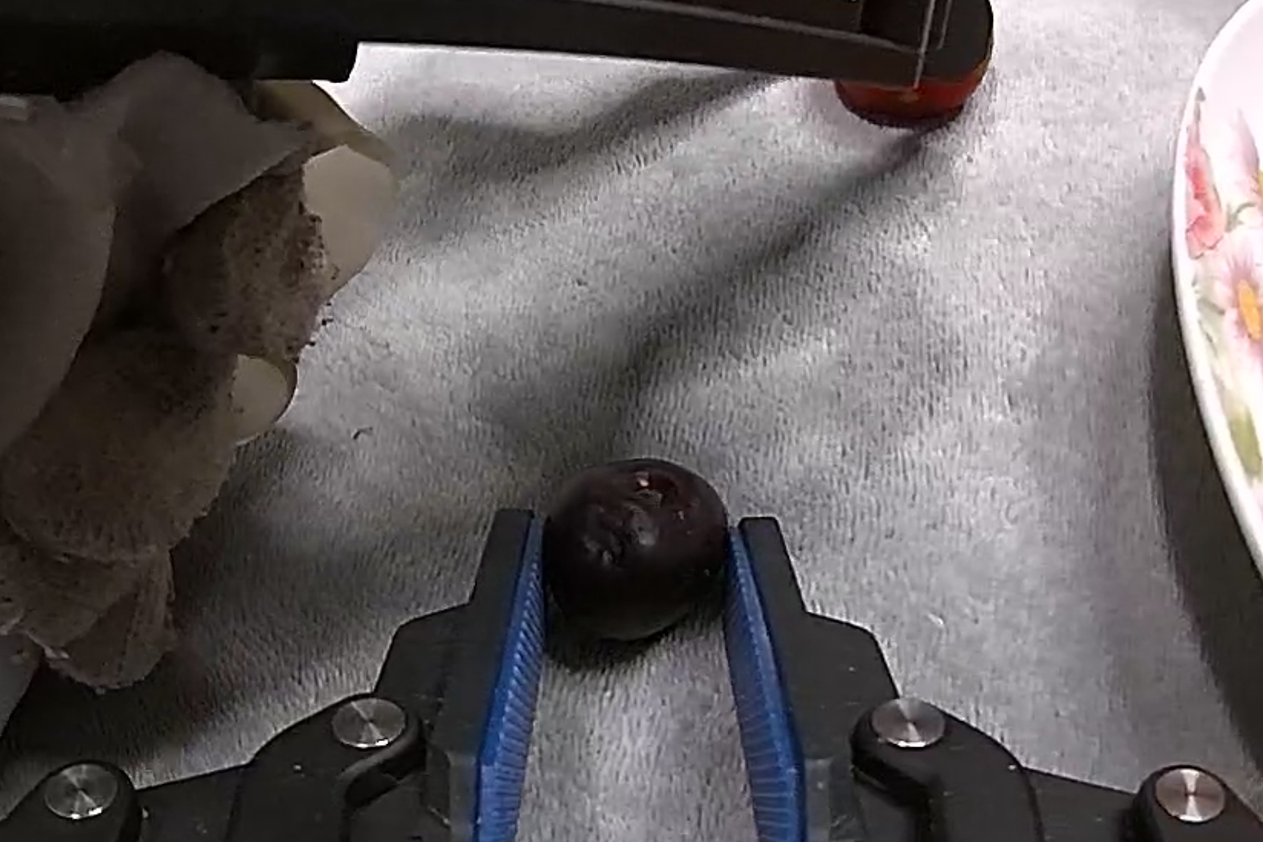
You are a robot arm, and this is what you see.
Find the depth of the small dark wrinkled fruit at pixel column 630, row 537. Reply in plain English.
Answer: It's 108 mm away.
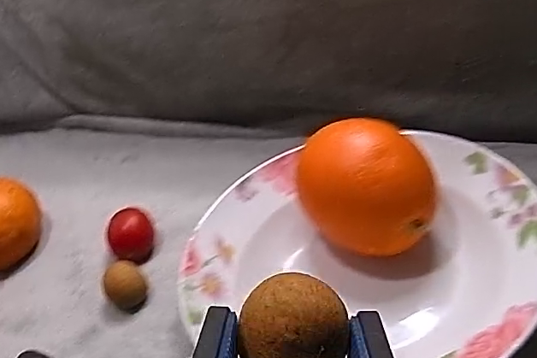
Find the depth of the small brown fruit at pixel column 294, row 321. Reply in plain English.
Answer: It's 113 mm away.
